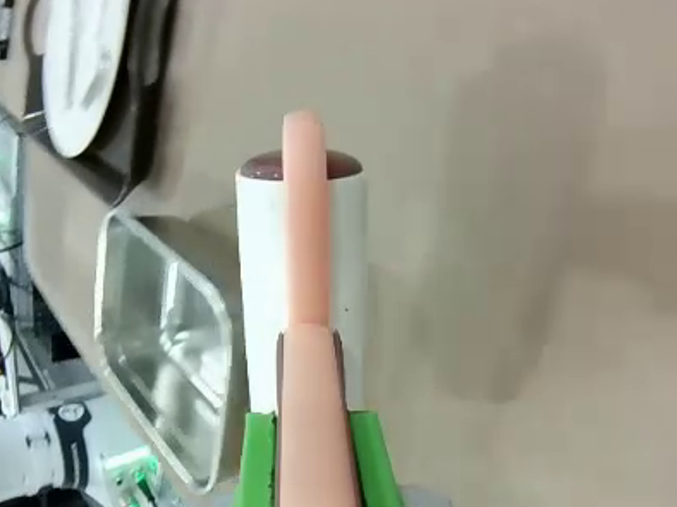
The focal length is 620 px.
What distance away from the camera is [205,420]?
0.40 m

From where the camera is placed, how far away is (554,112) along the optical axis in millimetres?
220

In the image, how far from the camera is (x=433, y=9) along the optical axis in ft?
0.85

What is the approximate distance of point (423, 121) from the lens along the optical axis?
269 mm

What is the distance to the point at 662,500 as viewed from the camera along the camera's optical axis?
18.9cm

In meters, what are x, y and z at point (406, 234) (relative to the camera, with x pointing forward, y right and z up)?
(0.281, 0.031, 0.009)

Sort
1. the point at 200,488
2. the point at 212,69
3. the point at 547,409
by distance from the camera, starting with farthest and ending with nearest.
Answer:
the point at 212,69 > the point at 200,488 > the point at 547,409

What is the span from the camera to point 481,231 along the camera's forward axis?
249 mm

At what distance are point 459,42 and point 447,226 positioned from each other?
79 mm

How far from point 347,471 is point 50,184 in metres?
0.72

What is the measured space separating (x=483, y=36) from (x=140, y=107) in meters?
0.31

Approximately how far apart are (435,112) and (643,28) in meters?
0.10

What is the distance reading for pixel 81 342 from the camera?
0.66 metres

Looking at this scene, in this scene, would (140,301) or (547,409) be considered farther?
(140,301)

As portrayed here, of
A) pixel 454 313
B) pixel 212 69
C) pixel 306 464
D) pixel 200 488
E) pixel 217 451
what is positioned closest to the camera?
pixel 306 464

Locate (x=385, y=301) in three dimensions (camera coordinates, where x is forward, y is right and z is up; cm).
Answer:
(29.3, 2.2, -2.2)

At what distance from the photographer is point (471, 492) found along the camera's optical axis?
0.839 feet

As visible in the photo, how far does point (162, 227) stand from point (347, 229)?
9.49 inches

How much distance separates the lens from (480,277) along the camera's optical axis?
25.0 cm

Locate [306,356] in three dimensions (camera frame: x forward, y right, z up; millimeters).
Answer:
(148, -8, -25)

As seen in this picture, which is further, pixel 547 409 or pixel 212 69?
pixel 212 69

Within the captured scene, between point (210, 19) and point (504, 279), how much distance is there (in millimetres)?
279

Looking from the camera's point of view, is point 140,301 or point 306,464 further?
point 140,301
